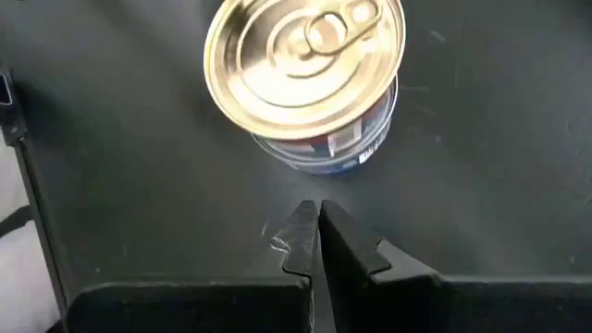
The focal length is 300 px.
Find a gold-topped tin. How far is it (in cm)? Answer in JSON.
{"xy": [302, 55], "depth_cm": 11.2}
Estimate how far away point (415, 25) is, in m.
0.183
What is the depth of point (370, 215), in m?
0.167
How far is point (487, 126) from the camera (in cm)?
16.0
